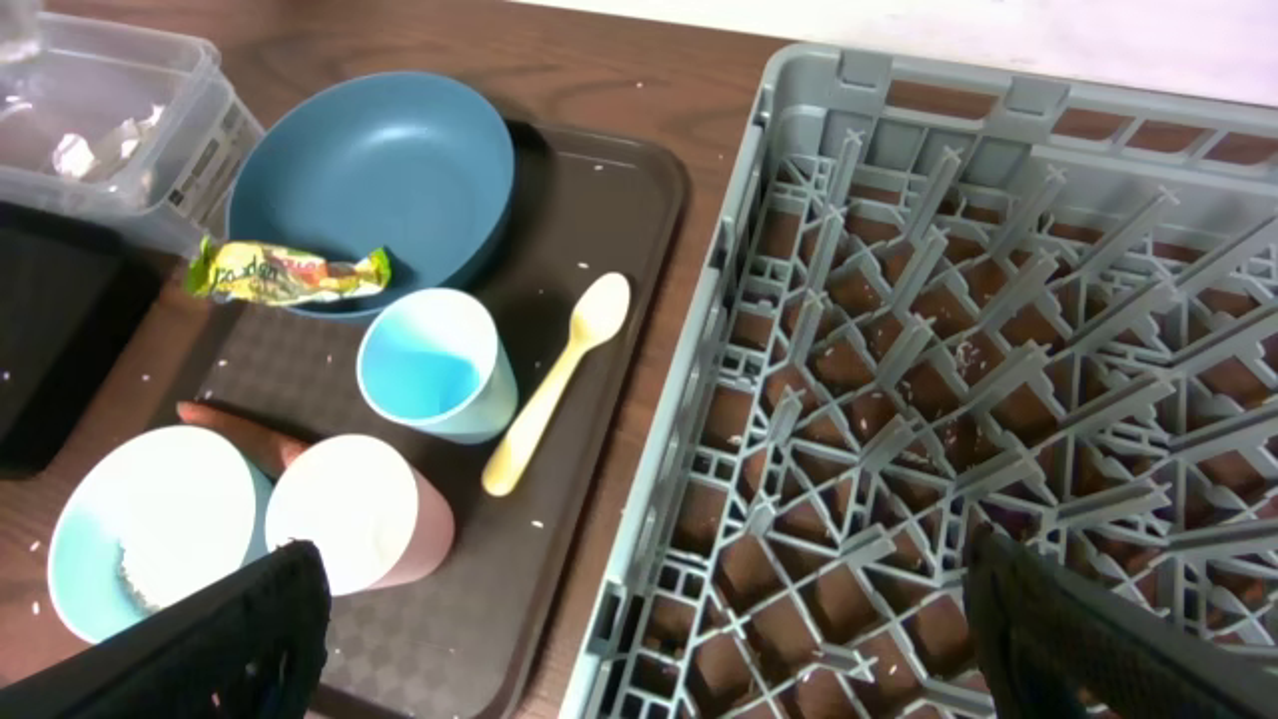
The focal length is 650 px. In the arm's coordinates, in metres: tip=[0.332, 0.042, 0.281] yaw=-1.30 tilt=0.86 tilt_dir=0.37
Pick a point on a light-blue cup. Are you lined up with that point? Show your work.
Light-blue cup: pixel (174, 492)
Going straight down, the gripper lands at: (688, 636)
Offset right in the picture: about -0.312 m
Offset up in the picture: about 0.077 m
Picture right, in the arm's axes = (cos(yaw), sin(yaw)) = (cos(-1.30), sin(-1.30)) = (0.267, -0.964)
Picture up, in the arm's axes = (-sin(yaw), cos(yaw)) = (0.964, 0.267)
Move = offset right * picture right + offset up * picture up = -0.312 * (0.267, -0.964) + 0.077 * (0.964, 0.267) = (-0.009, 0.321) m
Goal = tip + move = (0.332, 0.042) + (-0.009, 0.321) = (0.323, 0.363) m
Length of the move = sqrt((-0.009)^2 + 0.321^2) = 0.321 m
Lined up (within 0.02 m)? 0.321 >= 0.02, so no
